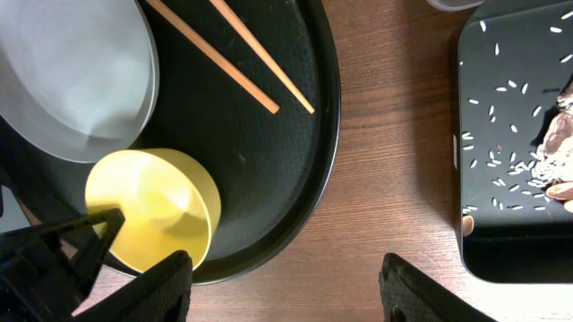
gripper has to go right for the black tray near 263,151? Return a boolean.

False

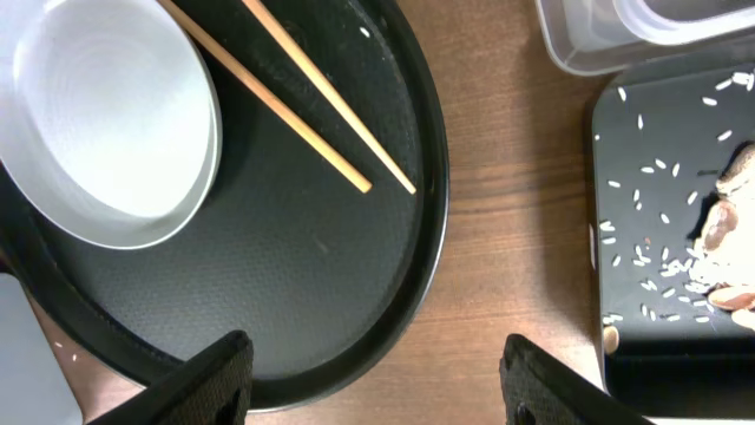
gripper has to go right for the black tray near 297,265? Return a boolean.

False

